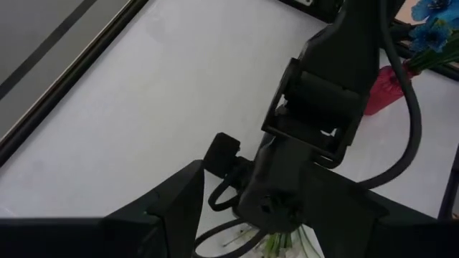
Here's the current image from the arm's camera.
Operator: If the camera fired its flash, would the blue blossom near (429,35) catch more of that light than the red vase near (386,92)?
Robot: yes
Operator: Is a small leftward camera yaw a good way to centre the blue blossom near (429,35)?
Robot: no
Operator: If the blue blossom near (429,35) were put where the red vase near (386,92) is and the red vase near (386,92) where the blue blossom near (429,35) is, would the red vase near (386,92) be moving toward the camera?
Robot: yes
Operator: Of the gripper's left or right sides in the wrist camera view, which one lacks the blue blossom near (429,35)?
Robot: left
